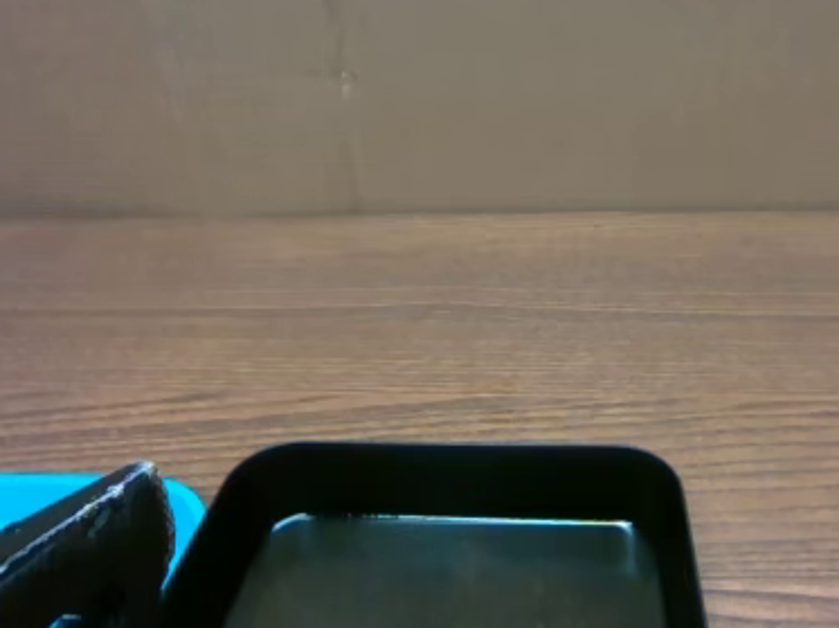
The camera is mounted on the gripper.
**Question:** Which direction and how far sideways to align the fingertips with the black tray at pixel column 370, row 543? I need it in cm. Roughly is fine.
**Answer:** left by 6 centimetres

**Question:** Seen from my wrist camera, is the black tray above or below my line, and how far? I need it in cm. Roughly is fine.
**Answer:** down by 18 centimetres

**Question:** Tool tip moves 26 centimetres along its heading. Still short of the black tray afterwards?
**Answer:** no

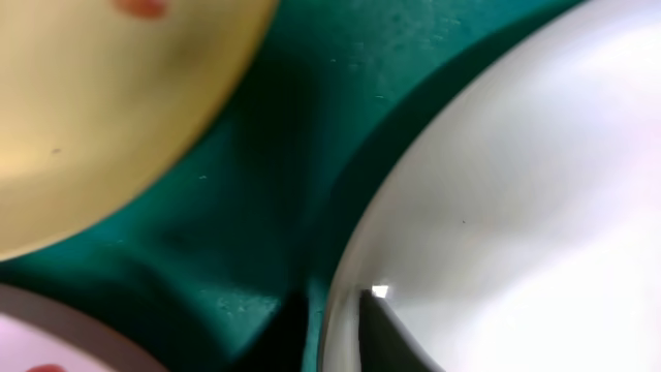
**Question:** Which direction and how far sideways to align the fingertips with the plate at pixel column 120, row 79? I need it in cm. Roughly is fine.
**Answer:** left by 5 centimetres

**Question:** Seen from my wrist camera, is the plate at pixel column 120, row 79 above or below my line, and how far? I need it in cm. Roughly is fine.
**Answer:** up by 6 centimetres

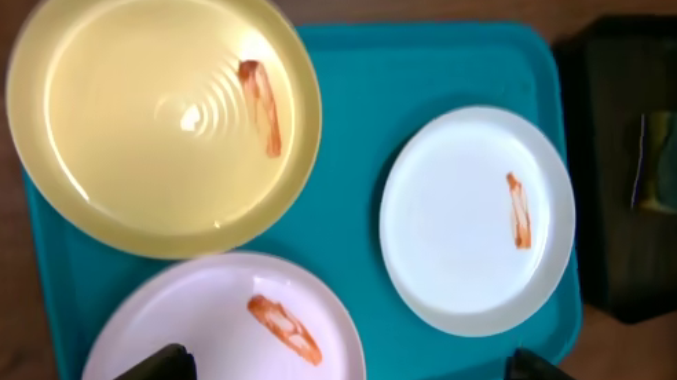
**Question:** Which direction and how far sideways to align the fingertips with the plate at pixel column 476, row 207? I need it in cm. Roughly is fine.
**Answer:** right by 11 centimetres

